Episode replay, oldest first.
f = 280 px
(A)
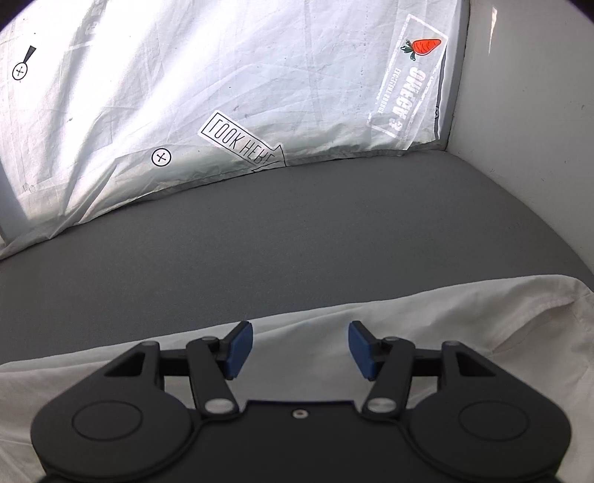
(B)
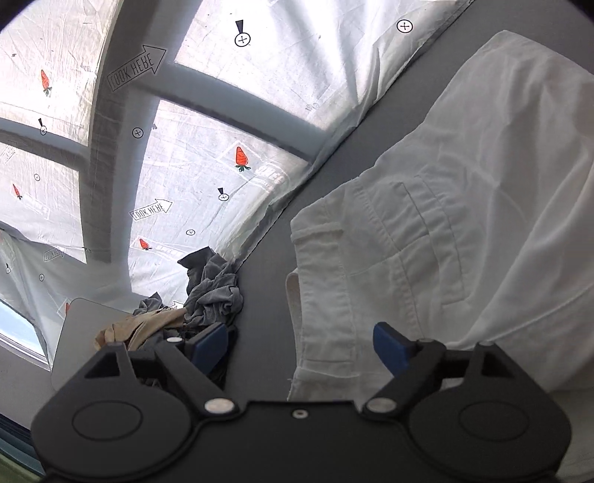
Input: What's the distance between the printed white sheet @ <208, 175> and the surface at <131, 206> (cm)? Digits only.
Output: 25.5
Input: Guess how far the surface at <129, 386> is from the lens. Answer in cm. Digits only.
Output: 5.6
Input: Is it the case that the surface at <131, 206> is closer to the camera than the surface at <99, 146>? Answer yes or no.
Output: No
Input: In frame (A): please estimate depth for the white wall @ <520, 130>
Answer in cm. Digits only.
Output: 31.1
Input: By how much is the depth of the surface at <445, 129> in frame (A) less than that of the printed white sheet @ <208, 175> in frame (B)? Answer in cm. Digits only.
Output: 14.2
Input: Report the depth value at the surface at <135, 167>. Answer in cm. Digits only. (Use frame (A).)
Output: 32.8
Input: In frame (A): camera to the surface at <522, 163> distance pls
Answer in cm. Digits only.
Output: 33.3
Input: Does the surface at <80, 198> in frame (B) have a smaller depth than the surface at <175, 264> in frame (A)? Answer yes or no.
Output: No
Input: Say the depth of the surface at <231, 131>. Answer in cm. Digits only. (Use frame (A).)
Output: 36.2
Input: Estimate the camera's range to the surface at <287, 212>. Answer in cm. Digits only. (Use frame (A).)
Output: 31.6
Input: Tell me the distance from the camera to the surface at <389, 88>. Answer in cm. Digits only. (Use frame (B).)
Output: 40.7
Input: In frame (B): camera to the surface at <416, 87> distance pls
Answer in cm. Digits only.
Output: 33.8
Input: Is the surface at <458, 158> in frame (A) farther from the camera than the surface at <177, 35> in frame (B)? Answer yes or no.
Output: Yes
